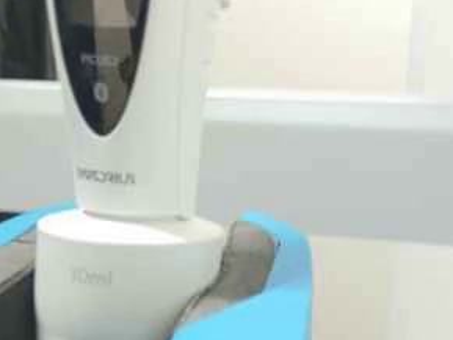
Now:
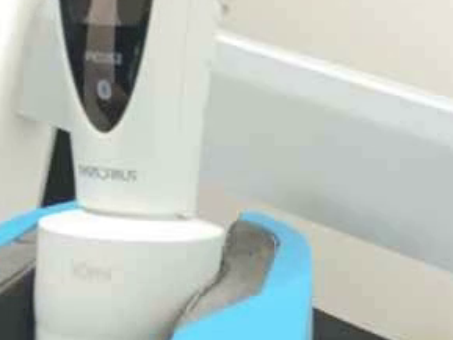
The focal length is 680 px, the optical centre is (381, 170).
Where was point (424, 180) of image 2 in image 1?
[245, 153]
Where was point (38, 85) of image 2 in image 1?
out of view
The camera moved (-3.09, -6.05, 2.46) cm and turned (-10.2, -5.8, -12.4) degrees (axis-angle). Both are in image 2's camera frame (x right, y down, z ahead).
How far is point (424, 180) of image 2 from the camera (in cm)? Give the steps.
Same point in image 1: (245, 153)
Lens distortion: small
Without the rotation = (245, 153) rotated by (10.2, 5.8, 12.4) degrees = (333, 10)
Disparity in y = 10 - 180 = -170 px
Pixels from centre = 10 - 170 = -160 px
Depth = (focal length × move down - pixels from centre × move ahead) / disparity = (680 × (-6.05) - (-160) × 2.46) / (-170) = (-4114 - (-393.6)) / (-170) = -3720.4 / (-170) = 21.9 cm
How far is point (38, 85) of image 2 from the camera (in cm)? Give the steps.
Same point in image 1: out of view, so can't triangulate
Depth ≈ 26.1 cm
